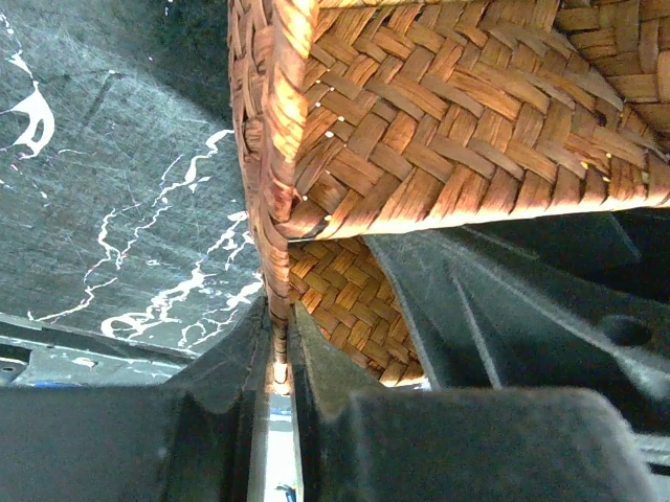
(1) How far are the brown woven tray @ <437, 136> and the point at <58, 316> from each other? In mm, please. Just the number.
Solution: 229
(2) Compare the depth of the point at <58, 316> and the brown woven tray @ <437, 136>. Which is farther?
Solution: point at <58, 316>
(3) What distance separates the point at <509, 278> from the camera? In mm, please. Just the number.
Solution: 120
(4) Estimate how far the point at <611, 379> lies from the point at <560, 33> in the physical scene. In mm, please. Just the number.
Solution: 95
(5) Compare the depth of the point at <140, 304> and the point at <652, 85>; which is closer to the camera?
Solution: point at <652, 85>
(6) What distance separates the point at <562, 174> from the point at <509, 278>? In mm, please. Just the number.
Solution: 28
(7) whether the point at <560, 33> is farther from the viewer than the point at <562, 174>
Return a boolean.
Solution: True
